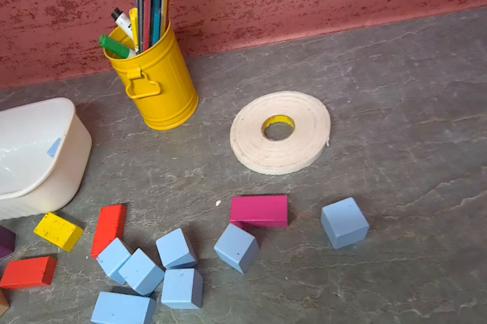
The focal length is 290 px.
<question>Passing an item from the spot of the pink block seen at (256, 210) to the spot of the skewed blue cube seen at (345, 224), which image direction does it move: right or left?</question>
<answer>right</answer>
<question>If objects are stored in an array ordered by image column, with index 0 at the left, which gets the last index: the pink block seen at (256, 210) or the skewed blue cube seen at (345, 224)?</question>
<answer>the skewed blue cube</answer>
